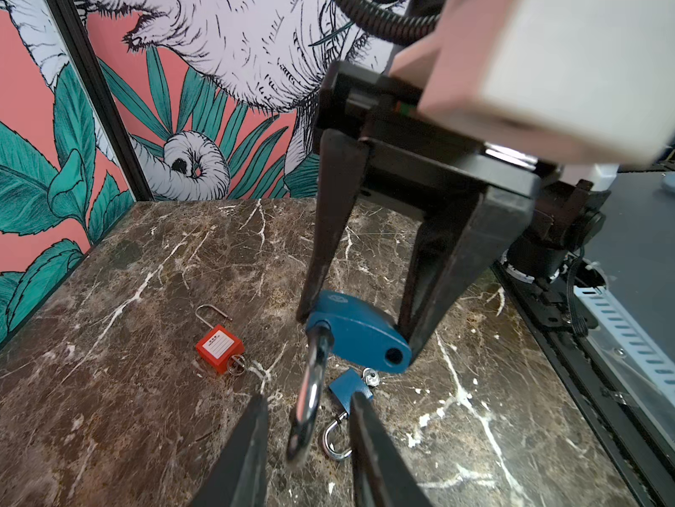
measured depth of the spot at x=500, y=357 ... 37 cm
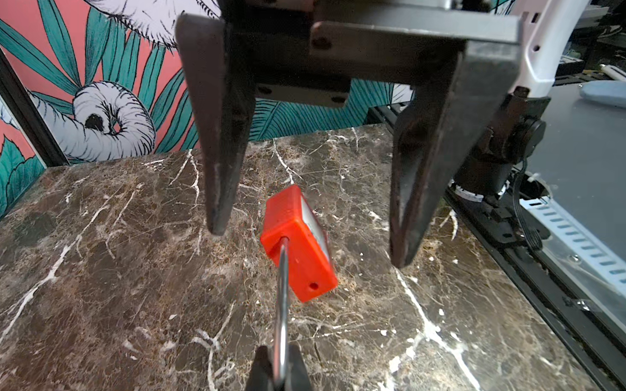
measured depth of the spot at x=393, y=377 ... 27 cm
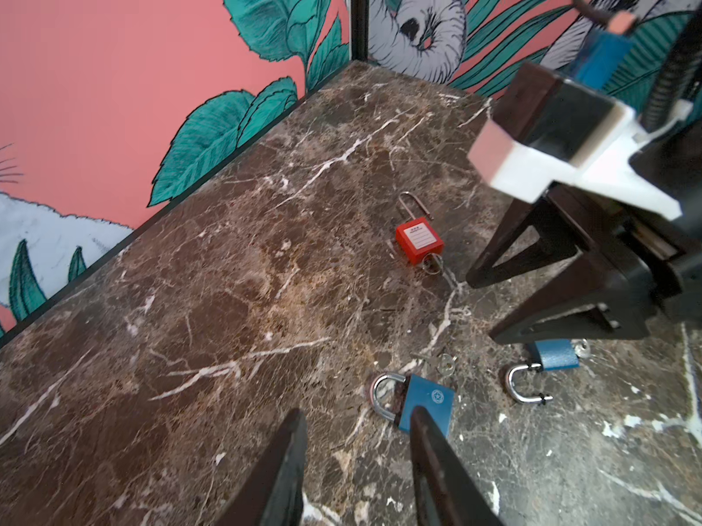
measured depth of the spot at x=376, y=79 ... 58 cm
